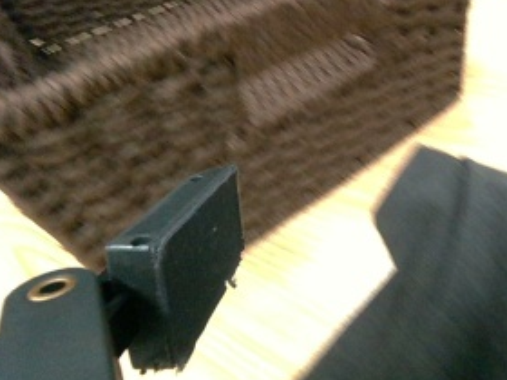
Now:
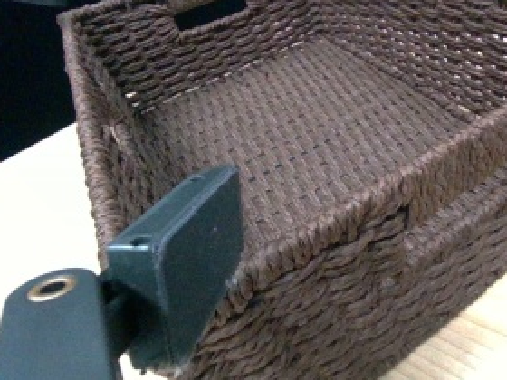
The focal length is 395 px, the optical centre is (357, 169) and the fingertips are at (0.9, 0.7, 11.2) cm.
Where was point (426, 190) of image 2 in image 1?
[248, 42]
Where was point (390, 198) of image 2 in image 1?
[205, 38]
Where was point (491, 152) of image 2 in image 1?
[314, 18]
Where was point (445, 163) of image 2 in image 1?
[264, 18]
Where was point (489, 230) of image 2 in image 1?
[340, 109]
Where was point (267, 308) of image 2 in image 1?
[92, 127]
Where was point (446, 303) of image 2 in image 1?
[308, 179]
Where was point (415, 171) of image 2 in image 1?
[232, 19]
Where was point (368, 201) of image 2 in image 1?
[180, 36]
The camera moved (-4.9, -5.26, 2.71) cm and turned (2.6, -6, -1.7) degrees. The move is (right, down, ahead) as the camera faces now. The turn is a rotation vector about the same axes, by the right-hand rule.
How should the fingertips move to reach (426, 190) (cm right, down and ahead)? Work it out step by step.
Same point in image 1: (248, 42)
Lens distortion: small
With the camera's turn undone = (248, 42) rotated by (-2.6, 6, 1.7) degrees = (296, 62)
Shift in x = 296 − 426 = -130 px
Pixels from centre = 296 − 357 = -61 px
Depth = (focal length × move right − pixels from centre × move ahead) ÷ shift = (395 × (-4.9) − (-61) × 2.71) ÷ (-130) = (-1935.5 − (-165.31)) ÷ (-130) = -1770.19 ÷ (-130) = 13.6 cm
Right of the camera = (x − centre x) × depth ÷ focal length = (426 − 357) × 13.6 ÷ 395 = 2.4 cm
Down from the camera = (y − centre y) × depth ÷ focal length = (190 − 169) × 13.6 ÷ 395 = 0.7 cm
From the fingertips = (right, down, depth) − fingertips = (2.4, 0.7, 13.6) − (0.9, 0.7, 11.2) = (1.5, 0.0, 2.4) cm
Between the fingers? no
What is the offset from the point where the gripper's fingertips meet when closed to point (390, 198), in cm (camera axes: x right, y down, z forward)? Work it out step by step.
Same point in image 1: (205, 38)
Lens distortion: small
With the camera's turn undone = (205, 38) rotated by (-2.6, 6, 1.7) degrees = (256, 58)
Shift in y = 58 − 198 = -140 px
Pixels from centre = 58 − 169 = -111 px
Depth = (focal length × move down − pixels from centre × move ahead) ÷ shift = (395 × (-5.26) − (-111) × 2.71) ÷ (-140) = (-2077.7 − (-300.81)) ÷ (-140) = -1776.89 ÷ (-140) = 12.7 cm
Right of the camera = (x − centre x) × depth ÷ focal length = (390 − 357) × 12.7 ÷ 395 = 1.1 cm
Down from the camera = (y − centre y) × depth ÷ focal length = (198 − 169) × 12.7 ÷ 395 = 0.9 cm
From the fingertips = (right, down, depth) − fingertips = (1.1, 0.9, 12.7) − (0.9, 0.7, 11.2) = (0.2, 0.2, 1.5) cm
Between the fingers? maybe
